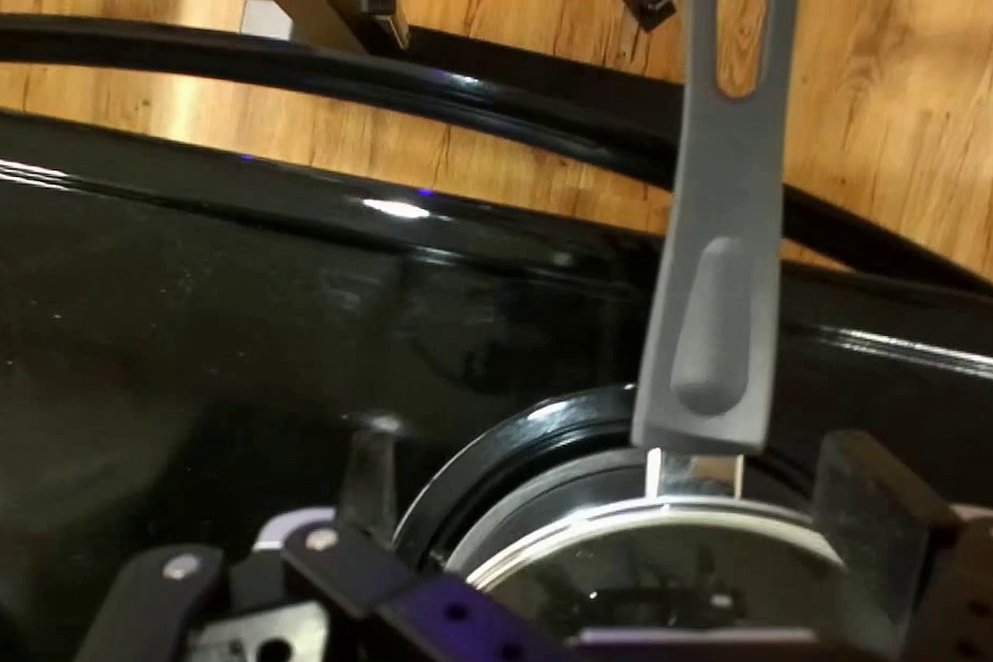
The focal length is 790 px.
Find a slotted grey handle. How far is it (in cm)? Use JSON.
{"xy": [704, 395], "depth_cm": 22.9}
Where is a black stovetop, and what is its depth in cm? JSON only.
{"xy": [165, 309], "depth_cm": 33.9}
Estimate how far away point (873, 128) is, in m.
1.131
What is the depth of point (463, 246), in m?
0.321
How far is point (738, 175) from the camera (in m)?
0.223
